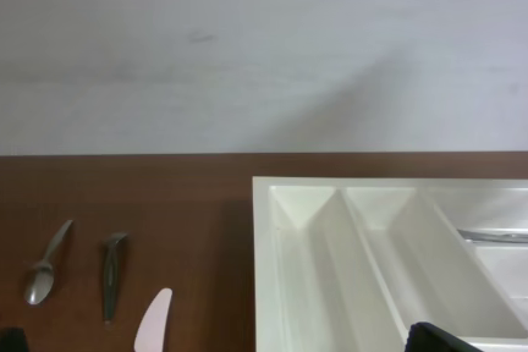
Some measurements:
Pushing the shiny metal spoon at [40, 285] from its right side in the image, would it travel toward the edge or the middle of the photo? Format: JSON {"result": "the edge"}
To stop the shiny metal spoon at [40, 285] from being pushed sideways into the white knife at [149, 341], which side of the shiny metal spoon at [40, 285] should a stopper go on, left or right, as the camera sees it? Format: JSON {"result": "right"}
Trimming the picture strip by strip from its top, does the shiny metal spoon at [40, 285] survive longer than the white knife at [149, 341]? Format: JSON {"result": "no"}
